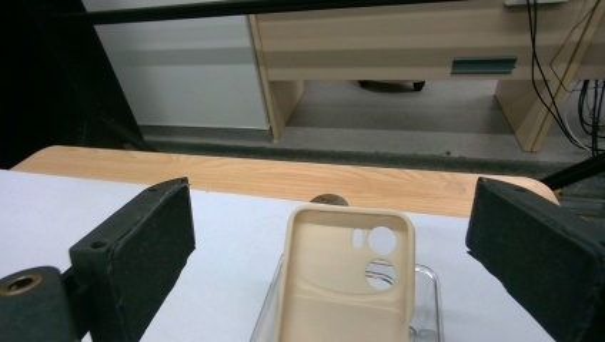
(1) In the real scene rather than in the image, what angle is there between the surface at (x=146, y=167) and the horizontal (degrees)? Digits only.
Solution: 1
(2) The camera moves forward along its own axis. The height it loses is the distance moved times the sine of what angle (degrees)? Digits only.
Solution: 37
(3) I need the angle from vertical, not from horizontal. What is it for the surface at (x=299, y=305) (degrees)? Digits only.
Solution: 58
